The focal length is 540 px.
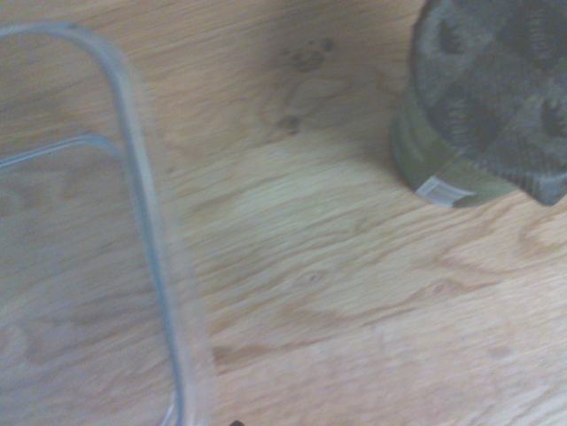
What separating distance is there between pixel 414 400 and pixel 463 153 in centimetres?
12.7

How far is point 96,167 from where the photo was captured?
0.908 feet

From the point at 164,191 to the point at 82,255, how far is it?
0.164 ft

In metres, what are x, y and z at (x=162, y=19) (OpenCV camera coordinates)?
(-0.067, -0.103, 0.295)

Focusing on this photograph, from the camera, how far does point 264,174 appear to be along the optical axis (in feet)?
0.912

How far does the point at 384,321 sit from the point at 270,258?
63 mm

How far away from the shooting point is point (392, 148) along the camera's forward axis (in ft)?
0.901

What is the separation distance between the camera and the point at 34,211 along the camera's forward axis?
0.887 ft

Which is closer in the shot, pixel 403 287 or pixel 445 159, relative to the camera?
pixel 445 159

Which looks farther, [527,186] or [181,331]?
[181,331]

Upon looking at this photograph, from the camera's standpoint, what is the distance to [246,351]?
25.8 cm

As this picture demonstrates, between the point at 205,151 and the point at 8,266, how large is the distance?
11.1 centimetres

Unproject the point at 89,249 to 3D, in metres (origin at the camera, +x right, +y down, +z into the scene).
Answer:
(-0.097, 0.021, 0.267)

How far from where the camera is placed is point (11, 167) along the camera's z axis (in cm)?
27.5

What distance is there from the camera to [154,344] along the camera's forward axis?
257 millimetres

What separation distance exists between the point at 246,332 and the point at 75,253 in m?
0.093

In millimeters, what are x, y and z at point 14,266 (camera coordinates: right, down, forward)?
(-131, 29, 264)

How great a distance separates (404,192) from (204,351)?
128 millimetres

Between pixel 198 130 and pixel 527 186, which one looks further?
pixel 198 130

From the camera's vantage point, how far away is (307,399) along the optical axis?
254mm

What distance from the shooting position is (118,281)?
264 millimetres
